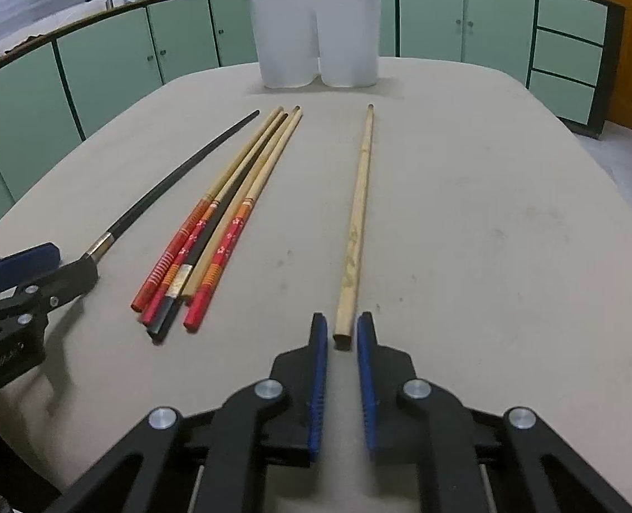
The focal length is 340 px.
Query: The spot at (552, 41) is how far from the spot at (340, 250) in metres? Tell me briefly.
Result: 1.800 meters
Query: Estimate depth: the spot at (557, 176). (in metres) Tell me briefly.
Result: About 0.197 meters from the camera.
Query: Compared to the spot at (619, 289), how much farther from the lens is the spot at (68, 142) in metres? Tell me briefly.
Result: 1.033 meters.
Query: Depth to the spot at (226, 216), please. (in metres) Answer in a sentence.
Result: It's 0.187 meters away.
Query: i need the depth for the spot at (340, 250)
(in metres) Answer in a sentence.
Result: It's about 0.166 meters away.
